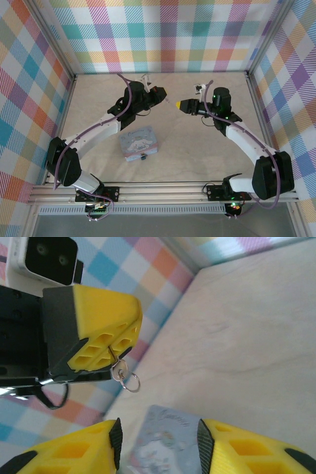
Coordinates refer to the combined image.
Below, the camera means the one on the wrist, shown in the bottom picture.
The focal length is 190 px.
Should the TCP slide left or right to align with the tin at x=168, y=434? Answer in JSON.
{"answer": "right"}
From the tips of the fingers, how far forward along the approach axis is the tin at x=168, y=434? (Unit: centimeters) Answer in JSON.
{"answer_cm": 17.6}
